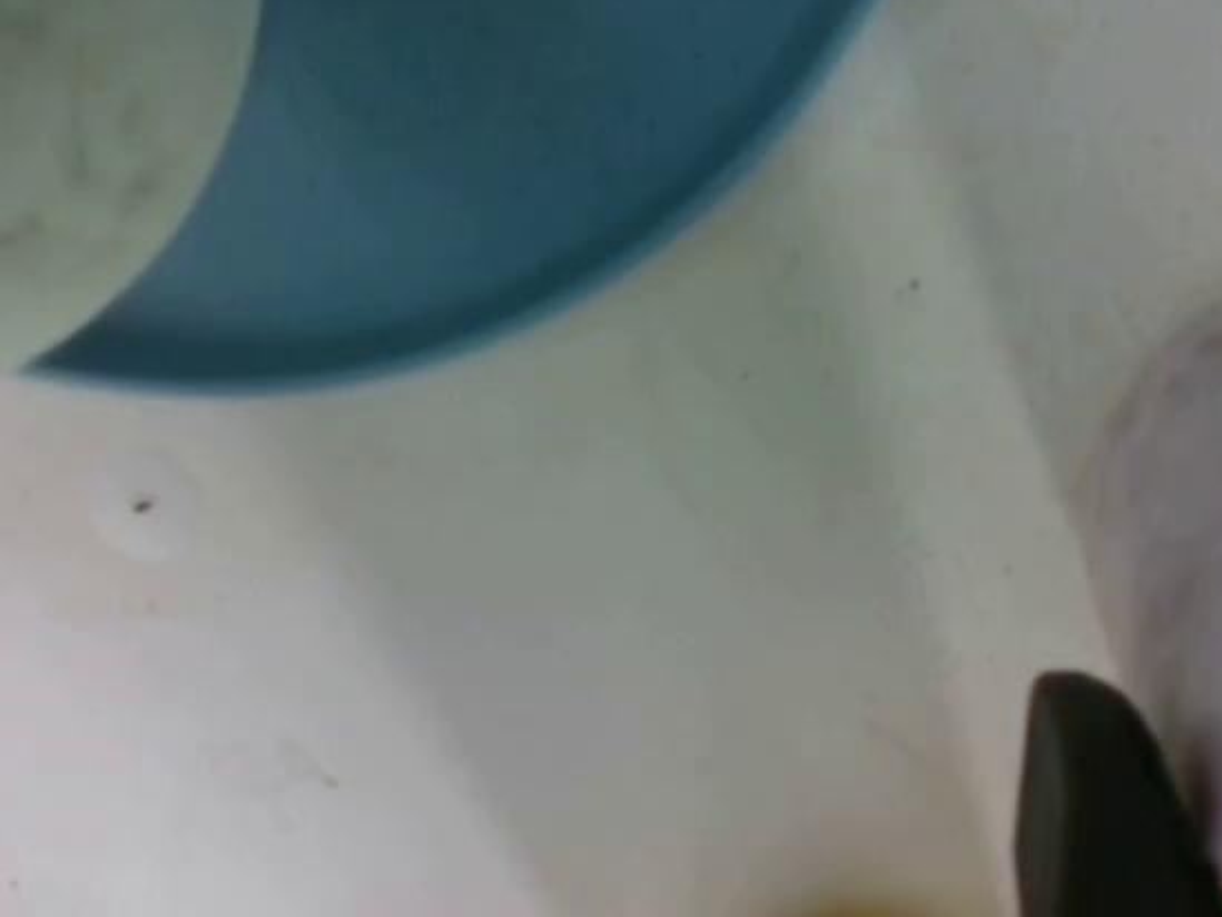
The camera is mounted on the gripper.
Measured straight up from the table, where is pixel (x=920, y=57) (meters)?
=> 0.000 m
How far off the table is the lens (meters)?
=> 0.186 m
